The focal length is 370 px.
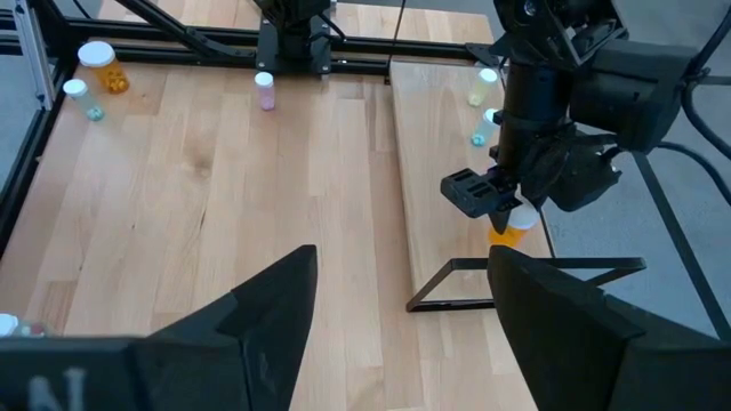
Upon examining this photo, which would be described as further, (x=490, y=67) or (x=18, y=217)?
(x=490, y=67)

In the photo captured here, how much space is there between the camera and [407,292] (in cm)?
50.0

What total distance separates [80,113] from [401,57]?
543 millimetres

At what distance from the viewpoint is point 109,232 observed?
485 millimetres

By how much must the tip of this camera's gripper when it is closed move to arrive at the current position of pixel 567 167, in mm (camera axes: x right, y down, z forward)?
(172, -49, 220)

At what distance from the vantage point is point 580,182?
325 mm

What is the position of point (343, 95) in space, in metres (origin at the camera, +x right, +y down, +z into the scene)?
(-0.036, -0.184, 0.641)

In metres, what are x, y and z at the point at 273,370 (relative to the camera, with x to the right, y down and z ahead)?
(-0.018, 0.034, 0.074)

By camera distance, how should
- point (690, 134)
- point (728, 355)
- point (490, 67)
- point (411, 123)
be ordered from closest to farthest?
point (728, 355)
point (411, 123)
point (490, 67)
point (690, 134)

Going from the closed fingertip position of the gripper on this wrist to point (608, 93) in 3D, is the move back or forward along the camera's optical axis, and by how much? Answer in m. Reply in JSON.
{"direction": "forward", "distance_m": 0.163}

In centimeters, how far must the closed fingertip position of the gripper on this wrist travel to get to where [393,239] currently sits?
42.7

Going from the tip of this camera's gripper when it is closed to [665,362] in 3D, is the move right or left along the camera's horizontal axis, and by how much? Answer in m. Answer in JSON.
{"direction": "right", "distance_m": 0.030}

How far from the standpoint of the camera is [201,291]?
0.47 meters

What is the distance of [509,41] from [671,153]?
2.08m

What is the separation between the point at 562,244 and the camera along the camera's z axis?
1.51 m

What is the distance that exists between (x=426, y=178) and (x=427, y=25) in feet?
1.28

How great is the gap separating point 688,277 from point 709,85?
51.92 inches

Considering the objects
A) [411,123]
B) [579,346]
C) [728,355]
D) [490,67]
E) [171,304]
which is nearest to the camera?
[728,355]

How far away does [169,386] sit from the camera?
0.04 metres

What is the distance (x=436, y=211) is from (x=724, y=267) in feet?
5.97

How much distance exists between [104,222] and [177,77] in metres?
0.27

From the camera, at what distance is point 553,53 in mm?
276

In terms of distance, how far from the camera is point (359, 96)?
0.64 meters

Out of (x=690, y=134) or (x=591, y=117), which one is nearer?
(x=591, y=117)

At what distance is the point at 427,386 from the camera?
0.45 meters

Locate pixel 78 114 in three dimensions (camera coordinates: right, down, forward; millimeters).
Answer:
(-438, -132, 558)
